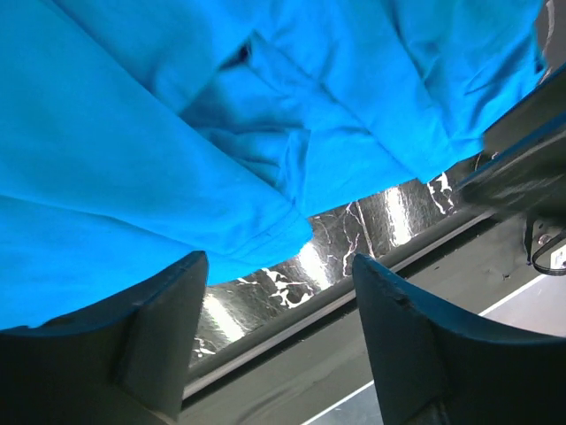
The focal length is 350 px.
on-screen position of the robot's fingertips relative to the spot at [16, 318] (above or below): above
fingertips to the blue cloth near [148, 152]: 80 millimetres
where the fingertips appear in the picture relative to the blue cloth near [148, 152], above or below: below
